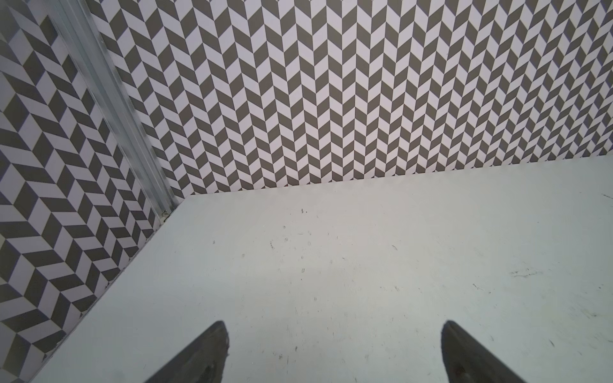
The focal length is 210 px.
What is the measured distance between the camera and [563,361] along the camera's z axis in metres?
0.185

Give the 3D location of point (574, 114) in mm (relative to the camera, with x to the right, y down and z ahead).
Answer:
(570, -199, 491)

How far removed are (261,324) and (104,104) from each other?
40.7 centimetres

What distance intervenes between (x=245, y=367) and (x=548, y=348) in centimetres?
27.7

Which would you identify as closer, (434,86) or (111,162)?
(111,162)

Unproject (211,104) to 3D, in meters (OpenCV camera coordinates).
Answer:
(-0.214, -0.179, 0.403)

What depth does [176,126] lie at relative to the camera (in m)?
0.413

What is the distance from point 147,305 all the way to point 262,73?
37.5 centimetres

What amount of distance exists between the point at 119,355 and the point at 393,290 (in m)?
0.286

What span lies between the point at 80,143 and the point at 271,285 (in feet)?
1.116

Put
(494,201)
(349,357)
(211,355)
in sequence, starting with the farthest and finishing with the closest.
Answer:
(494,201)
(349,357)
(211,355)

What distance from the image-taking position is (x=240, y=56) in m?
0.375

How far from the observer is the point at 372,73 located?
0.409 m

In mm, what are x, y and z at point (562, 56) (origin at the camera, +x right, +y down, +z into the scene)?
(473, -285, 430)

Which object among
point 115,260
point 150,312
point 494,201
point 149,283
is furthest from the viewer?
point 494,201

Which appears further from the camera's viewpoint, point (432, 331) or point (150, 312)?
point (150, 312)

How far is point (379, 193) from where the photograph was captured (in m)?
0.432

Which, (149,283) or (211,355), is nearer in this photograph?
(211,355)

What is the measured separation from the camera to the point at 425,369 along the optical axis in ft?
0.609

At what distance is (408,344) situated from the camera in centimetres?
20.3

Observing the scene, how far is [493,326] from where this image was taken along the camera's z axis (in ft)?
0.698

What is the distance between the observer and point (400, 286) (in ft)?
0.834

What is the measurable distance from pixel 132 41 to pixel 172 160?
0.607ft
